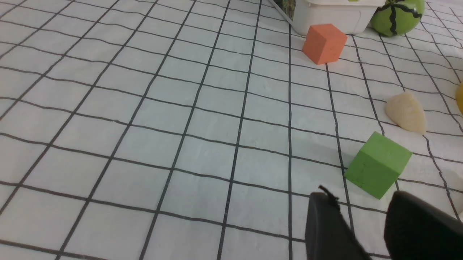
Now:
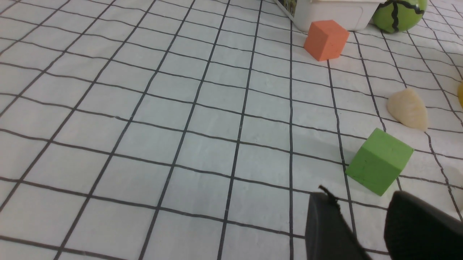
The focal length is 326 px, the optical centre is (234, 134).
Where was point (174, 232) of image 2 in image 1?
[174, 236]
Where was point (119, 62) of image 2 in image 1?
[118, 65]
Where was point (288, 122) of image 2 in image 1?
[286, 125]
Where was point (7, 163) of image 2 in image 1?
[6, 167]
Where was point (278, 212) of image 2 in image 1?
[277, 216]
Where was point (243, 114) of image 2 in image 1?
[242, 117]
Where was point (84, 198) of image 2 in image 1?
[83, 201]
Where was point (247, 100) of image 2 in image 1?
[246, 103]
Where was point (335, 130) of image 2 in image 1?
[333, 134]
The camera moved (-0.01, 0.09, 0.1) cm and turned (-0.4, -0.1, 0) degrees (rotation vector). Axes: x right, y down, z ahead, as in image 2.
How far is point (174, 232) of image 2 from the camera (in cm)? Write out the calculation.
Same point in image 1: (174, 236)
Lens distortion: small
Without the rotation = (174, 236) rotated by (0.4, 0.1, 0) degrees = (175, 233)
Parallax in x = 175 - 174 = 1 px, too small to triangulate
Depth: about 22.4 cm
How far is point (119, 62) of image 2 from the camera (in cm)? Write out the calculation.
Same point in image 1: (118, 65)
Lens distortion: small
Without the rotation = (118, 65) rotated by (0.4, 0.1, 0) degrees = (118, 63)
Parallax in x = 118 - 119 = -1 px, too small to triangulate
Depth: about 35.2 cm
